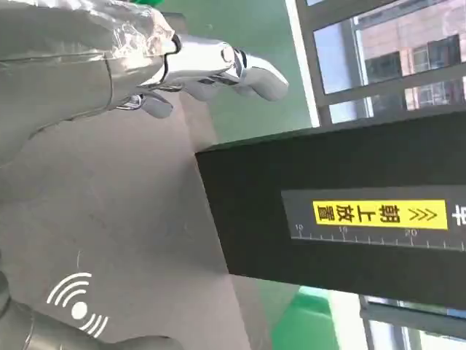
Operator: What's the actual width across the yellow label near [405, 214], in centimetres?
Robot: Approximately 1.9 cm.
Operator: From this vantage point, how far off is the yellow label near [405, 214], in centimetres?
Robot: Approximately 20.8 cm.
